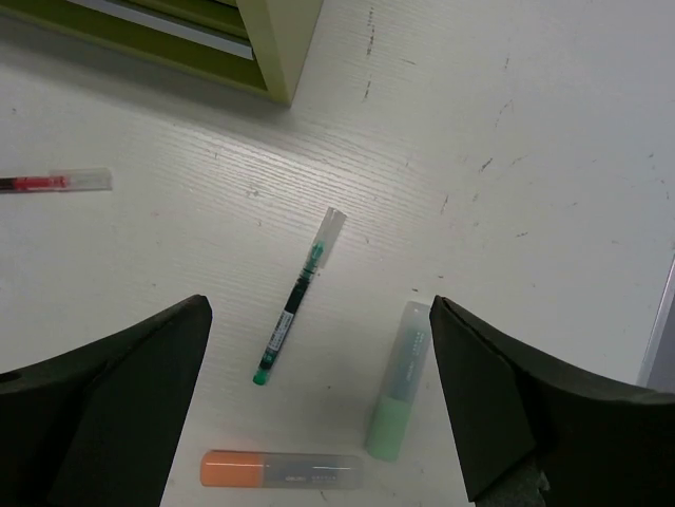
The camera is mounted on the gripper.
Question: distance from camera to the point at [396, 19]?
Answer: approximately 31.0 cm

Question: What depth does the camera see the point at [579, 31] at?
Answer: approximately 31.5 cm

Question: is the point at [452, 120] further away than 20 cm from cam
Return a boolean.
Answer: true

Question: Tell me how far into the scene the point at [351, 182] sits, measured from the camera.
Answer: approximately 31.1 cm

Question: Estimate depth: the point at [651, 232].
Answer: approximately 32.0 cm

